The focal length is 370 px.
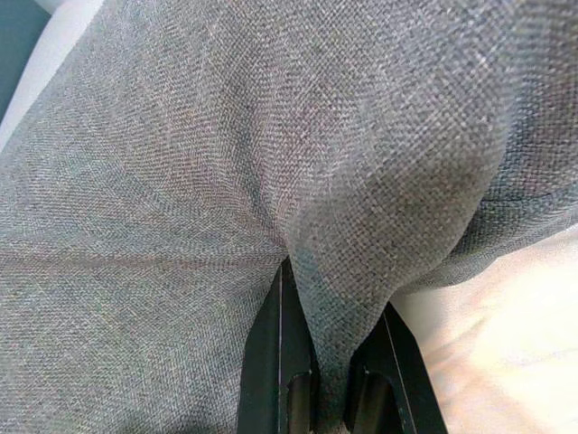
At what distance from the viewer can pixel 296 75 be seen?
0.067m

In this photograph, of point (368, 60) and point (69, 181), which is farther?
point (69, 181)

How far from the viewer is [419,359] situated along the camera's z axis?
0.066 m

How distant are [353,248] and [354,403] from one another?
0.032 m

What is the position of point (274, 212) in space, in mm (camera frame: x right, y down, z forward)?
(-3, 0, 79)

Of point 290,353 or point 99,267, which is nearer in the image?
point 290,353

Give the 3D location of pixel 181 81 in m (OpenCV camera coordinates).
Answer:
(-0.024, -0.029, 0.082)

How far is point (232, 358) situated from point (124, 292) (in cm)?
3.6

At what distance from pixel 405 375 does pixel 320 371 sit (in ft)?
0.051

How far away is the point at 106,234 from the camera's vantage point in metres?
0.101

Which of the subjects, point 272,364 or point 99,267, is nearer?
point 272,364

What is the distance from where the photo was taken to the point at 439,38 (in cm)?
5.5

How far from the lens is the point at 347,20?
62mm

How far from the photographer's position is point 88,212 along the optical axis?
0.100 m

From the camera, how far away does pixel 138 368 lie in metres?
0.091

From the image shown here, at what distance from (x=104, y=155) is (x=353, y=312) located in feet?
0.247

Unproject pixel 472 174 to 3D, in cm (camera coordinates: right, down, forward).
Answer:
(2.8, -0.6, 5.6)

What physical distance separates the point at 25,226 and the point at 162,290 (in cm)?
4.3

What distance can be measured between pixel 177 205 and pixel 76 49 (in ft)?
0.199

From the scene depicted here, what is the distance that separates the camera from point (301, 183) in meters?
0.069

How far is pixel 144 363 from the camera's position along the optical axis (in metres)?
0.091
